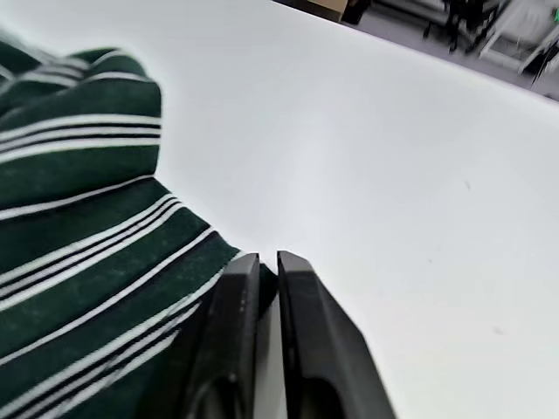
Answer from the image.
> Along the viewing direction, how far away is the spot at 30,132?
3.9 in
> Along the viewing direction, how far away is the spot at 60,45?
6.3 in
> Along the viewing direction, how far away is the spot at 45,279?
3.3 in
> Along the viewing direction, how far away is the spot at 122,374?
3.0 in
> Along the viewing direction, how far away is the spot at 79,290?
3.3 in
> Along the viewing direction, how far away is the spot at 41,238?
3.5 in
